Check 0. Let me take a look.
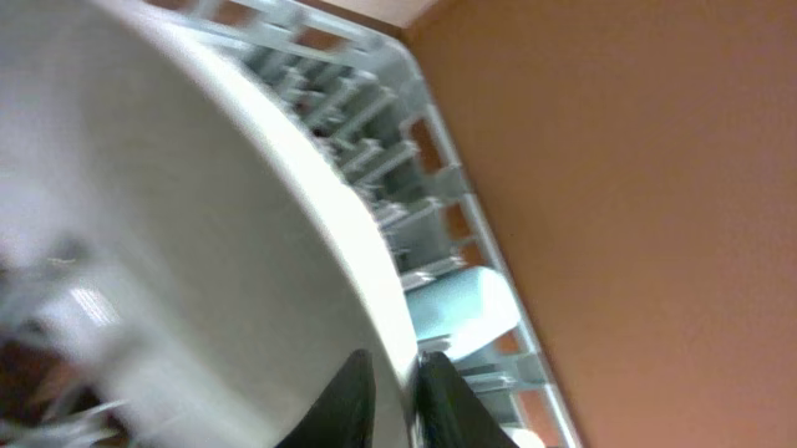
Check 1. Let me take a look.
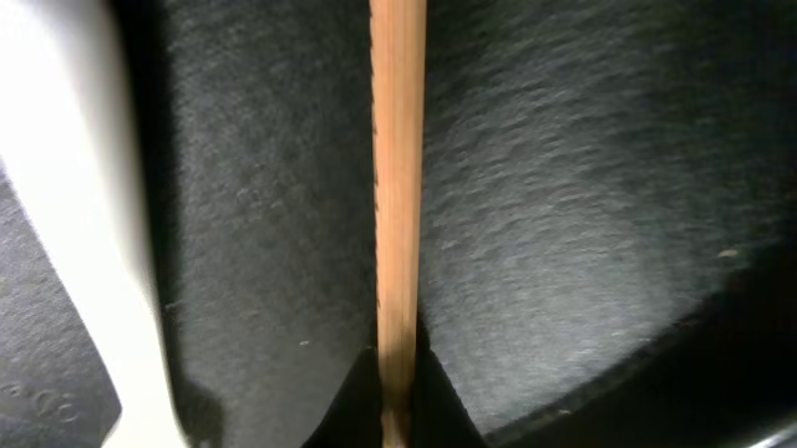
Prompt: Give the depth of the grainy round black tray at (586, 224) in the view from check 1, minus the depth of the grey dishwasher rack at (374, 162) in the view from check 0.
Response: -35.4 centimeters

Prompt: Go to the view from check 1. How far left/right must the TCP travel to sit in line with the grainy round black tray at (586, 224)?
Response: 3.5 centimeters right

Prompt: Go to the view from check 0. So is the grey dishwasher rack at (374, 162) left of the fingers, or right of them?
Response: left

